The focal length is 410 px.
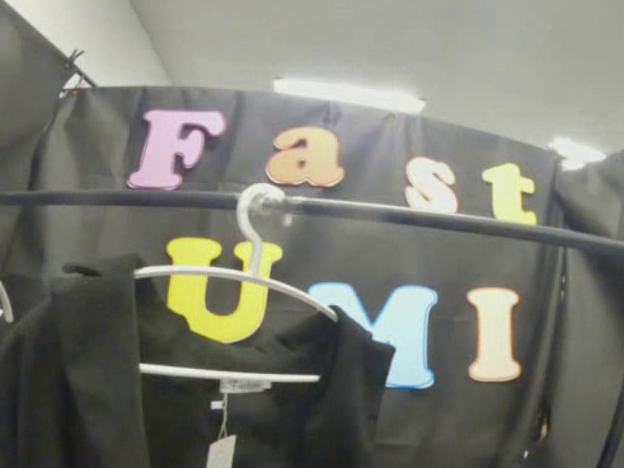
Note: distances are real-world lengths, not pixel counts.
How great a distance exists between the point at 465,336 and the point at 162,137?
130.2 cm

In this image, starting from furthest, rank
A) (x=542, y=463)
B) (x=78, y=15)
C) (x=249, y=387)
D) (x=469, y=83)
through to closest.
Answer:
(x=469, y=83)
(x=78, y=15)
(x=542, y=463)
(x=249, y=387)

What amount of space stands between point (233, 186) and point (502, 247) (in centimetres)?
90.1

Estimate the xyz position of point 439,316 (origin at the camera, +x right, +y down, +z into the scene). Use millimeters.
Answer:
(346, 242, 1036)

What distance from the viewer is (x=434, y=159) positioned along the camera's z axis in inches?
49.85

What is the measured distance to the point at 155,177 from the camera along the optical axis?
4.527ft

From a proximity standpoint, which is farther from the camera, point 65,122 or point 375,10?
point 375,10

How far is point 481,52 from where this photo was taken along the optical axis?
2.69 m

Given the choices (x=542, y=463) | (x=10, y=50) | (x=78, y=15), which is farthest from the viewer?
(x=78, y=15)

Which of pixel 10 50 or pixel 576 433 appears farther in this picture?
pixel 10 50

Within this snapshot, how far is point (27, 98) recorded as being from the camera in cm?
121.3

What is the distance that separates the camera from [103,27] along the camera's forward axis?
2.45 m

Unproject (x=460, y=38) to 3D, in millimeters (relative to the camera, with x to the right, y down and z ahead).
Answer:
(1133, -1726, 2632)

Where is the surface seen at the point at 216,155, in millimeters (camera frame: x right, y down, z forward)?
(-343, -333, 1441)

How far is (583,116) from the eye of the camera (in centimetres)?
285.2

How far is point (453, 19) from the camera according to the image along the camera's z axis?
2472 mm

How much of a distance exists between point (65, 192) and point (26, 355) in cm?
27.9

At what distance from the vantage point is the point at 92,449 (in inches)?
8.56

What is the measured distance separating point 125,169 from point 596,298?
161.4cm

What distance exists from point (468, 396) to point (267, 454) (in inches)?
27.46

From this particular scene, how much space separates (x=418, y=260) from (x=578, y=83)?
276.5 cm

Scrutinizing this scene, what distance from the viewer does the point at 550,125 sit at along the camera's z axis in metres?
3.15

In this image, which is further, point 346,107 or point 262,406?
point 346,107
